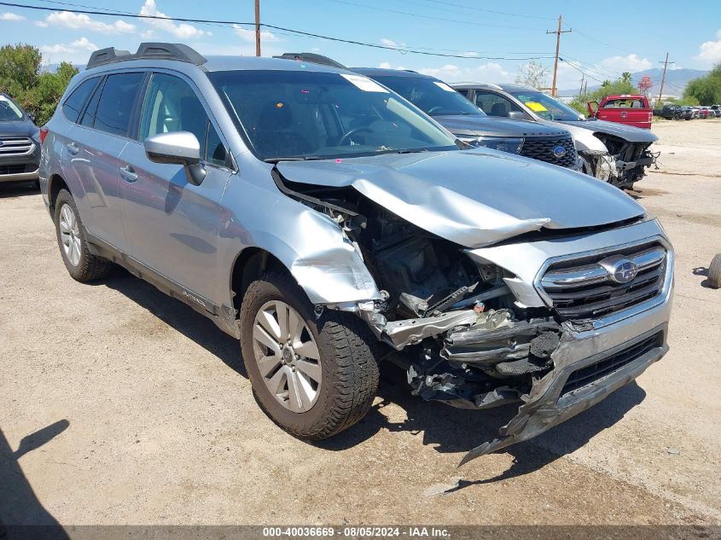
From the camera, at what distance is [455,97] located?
9.30 m

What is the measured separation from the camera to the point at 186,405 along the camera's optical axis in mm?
3682

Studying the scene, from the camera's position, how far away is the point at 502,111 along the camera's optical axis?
1009cm

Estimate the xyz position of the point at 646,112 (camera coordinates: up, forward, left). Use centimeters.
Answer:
(567, 2233, -1028)

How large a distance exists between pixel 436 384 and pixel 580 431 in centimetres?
121

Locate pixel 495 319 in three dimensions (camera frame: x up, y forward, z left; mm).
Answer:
(-215, 2695, -585)

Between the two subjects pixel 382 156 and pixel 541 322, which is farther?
pixel 382 156

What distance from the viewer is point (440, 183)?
3.02m

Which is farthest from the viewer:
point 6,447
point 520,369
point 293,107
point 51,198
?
point 51,198

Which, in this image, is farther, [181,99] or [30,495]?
[181,99]

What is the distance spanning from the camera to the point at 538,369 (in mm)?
2621

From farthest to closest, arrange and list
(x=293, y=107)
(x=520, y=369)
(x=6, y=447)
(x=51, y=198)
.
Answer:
(x=51, y=198) > (x=293, y=107) > (x=6, y=447) > (x=520, y=369)

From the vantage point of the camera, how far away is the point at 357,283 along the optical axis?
2814mm

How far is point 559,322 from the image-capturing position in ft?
8.80

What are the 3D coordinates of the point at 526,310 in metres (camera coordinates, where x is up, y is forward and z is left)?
(-0.18, 2.67, -0.72)

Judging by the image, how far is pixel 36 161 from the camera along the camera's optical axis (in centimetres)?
1111

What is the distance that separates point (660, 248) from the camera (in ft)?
10.7

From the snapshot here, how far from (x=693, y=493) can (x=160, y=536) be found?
246cm

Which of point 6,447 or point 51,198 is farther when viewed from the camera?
point 51,198

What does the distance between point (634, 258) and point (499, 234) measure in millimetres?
840

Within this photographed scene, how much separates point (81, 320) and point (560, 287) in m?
3.86

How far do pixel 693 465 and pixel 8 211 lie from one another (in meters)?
9.57

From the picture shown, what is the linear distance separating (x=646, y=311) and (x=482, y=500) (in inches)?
47.5
